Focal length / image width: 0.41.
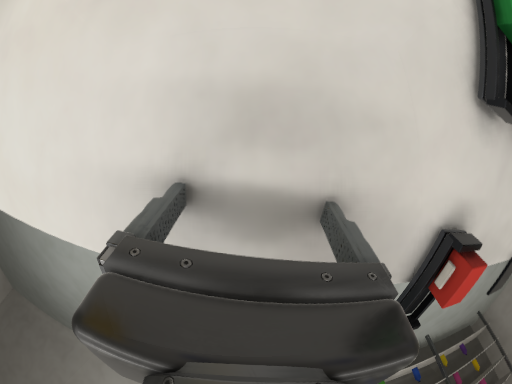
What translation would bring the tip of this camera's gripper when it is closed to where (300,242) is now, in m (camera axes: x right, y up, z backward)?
(0.040, -0.036, -0.017)

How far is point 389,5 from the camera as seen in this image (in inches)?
3.66

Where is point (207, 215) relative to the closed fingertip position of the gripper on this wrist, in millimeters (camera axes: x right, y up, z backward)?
(-40, -11, -7)

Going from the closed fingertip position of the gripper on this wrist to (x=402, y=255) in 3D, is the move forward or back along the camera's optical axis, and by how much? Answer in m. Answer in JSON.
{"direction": "forward", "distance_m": 0.027}

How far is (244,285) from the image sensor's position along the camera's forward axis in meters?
0.063

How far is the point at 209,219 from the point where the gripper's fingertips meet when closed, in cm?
4.2

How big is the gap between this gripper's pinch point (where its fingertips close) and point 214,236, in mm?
49

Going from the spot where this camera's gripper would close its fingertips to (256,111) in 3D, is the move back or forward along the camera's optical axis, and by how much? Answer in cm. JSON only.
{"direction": "back", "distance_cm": 2.8}

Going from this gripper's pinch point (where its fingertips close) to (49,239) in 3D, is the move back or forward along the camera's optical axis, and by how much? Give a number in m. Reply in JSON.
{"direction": "forward", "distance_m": 1.180}

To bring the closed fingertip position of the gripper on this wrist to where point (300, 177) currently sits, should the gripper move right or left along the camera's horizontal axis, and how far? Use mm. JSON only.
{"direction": "right", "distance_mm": 34}

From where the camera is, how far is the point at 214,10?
104mm

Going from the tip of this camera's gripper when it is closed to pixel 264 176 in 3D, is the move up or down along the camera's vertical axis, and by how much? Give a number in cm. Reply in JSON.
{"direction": "up", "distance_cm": 2.0}

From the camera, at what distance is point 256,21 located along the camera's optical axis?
0.109m

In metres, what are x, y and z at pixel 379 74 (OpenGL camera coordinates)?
(0.092, 0.087, -0.120)

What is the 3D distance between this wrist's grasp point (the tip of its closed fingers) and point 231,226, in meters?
0.030

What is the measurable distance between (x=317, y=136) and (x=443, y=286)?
0.224 metres

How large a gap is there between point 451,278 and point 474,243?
0.049 m

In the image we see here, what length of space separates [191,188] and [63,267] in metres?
2.593

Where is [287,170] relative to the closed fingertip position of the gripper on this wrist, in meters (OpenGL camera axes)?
(0.024, 0.025, 0.010)

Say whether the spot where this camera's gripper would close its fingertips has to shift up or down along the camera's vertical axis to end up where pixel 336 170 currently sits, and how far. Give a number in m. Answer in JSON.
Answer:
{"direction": "up", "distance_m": 0.025}
